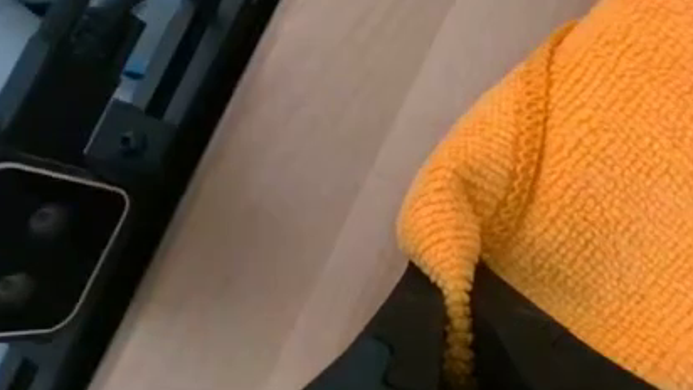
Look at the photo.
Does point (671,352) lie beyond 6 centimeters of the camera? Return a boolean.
True
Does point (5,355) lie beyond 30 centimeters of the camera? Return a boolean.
False
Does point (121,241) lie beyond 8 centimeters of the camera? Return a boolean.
True
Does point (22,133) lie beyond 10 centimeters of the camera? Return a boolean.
True
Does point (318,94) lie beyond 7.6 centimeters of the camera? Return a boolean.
True
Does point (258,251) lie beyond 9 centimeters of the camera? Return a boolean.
True
